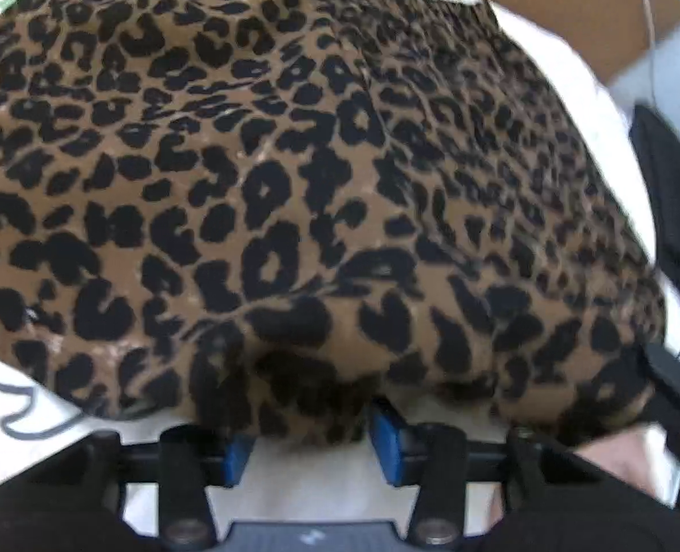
Taking depth into account, the spot at x=503, y=114 and the spot at x=510, y=44 are 14 cm apart.
The spot at x=503, y=114 appears at a camera distance of 29 cm.
Looking at the spot at x=263, y=14 and the spot at x=252, y=288, what sits nearer the lens is the spot at x=252, y=288.
The distance from the camera to the spot at x=510, y=44 is 35 cm.
The depth of the spot at x=108, y=209 is 16 cm.
The spot at x=533, y=9 has a depth from the camera of 46 cm.
The real-world distance between the spot at x=533, y=9 and the spot at x=108, y=209 is approximately 60 cm.
The estimated distance from the spot at x=263, y=14 to the spot at x=321, y=208 is 14 cm.
